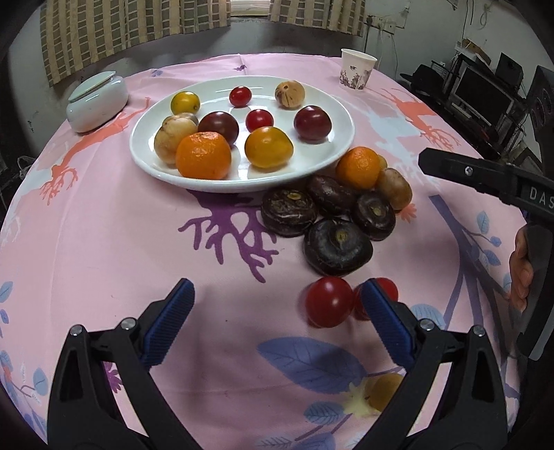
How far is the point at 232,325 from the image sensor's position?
0.122 metres

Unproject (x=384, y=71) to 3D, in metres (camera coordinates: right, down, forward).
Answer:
(0.670, -0.919, 0.960)

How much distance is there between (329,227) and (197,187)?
0.097 meters

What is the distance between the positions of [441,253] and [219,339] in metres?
0.207

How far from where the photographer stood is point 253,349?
11.4 centimetres

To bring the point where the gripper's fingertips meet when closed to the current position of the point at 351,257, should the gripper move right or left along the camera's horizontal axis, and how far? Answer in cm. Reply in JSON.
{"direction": "right", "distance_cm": 5.0}

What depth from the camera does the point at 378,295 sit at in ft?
0.300

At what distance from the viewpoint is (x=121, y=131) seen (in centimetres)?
23.7

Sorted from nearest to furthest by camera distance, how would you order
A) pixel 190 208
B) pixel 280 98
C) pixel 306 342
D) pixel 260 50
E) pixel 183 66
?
pixel 306 342 → pixel 190 208 → pixel 280 98 → pixel 183 66 → pixel 260 50

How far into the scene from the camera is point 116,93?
251mm

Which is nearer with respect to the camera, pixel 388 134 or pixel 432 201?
pixel 432 201

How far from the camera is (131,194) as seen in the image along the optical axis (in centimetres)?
17.4

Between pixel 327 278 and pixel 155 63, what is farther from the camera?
pixel 155 63

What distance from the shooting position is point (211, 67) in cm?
38.1

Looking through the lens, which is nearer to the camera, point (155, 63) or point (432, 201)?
point (432, 201)

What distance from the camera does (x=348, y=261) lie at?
0.133 meters

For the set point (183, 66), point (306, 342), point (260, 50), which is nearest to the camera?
point (306, 342)

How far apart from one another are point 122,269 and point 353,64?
45.2cm

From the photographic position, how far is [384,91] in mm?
373

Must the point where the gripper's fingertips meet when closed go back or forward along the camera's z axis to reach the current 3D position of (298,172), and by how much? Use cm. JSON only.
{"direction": "forward", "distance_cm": 2.0}

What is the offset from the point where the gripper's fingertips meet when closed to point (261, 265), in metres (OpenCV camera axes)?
(-0.010, -0.002, 0.017)

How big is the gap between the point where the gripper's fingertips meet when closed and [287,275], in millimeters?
17

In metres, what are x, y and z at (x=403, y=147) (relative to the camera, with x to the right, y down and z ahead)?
(0.178, -0.102, 0.249)

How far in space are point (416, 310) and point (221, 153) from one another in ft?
0.648

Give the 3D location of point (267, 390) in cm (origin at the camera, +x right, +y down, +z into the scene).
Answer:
(-0.6, 10.4, 9.8)

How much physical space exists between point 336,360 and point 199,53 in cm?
111.2

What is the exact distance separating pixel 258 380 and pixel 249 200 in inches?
5.46
